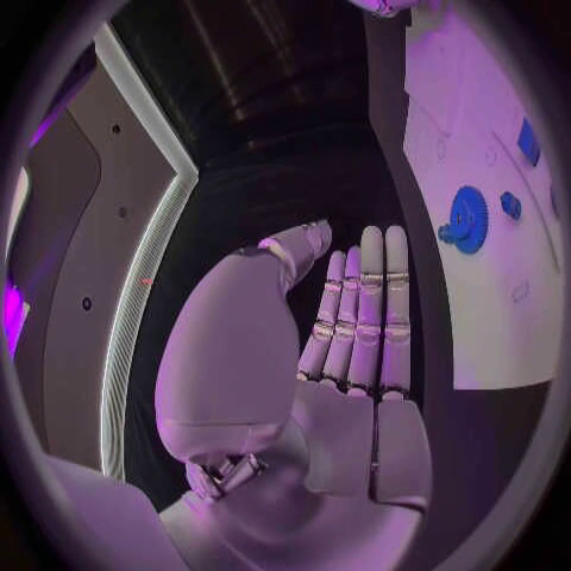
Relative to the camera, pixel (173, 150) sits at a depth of 97 cm.
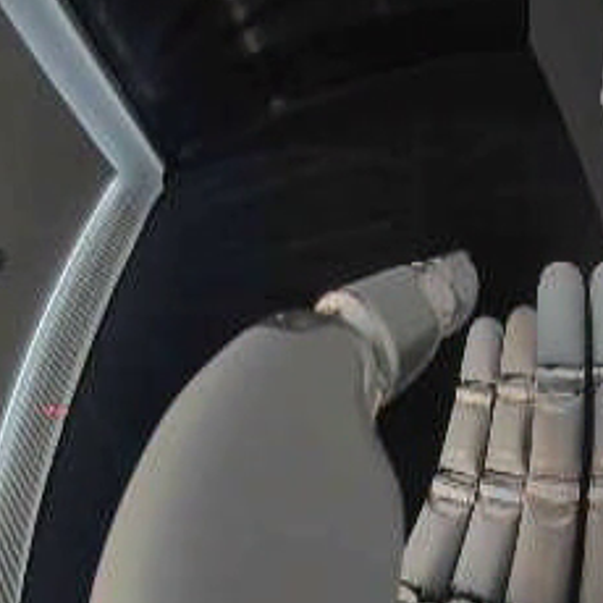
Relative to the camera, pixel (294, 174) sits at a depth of 107 cm.
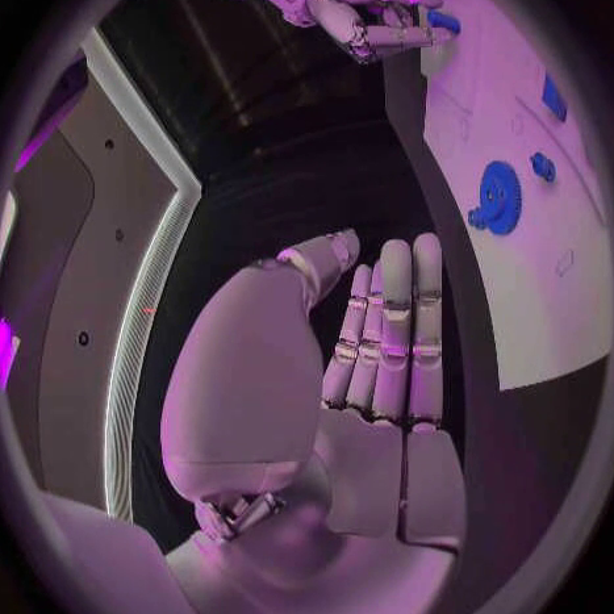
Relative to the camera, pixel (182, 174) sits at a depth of 106 cm.
